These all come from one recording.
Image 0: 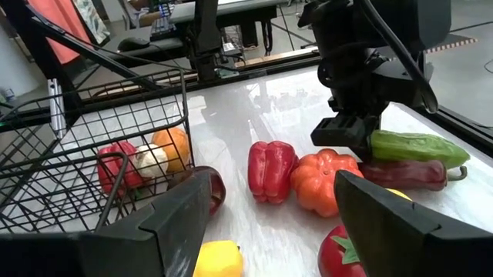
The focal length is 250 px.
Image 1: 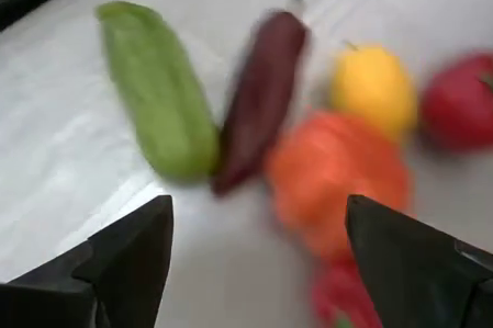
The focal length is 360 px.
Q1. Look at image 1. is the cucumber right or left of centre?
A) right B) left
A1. B

